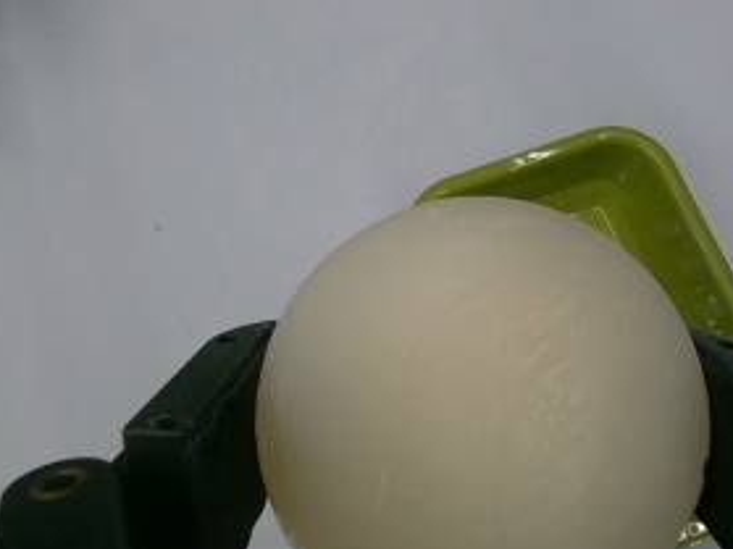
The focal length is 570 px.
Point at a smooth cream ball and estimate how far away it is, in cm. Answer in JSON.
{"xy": [484, 437], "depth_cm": 6.7}
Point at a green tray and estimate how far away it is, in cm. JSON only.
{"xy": [600, 177], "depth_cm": 20.4}
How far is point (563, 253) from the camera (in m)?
0.076
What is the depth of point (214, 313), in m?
0.221
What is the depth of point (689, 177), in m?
0.223
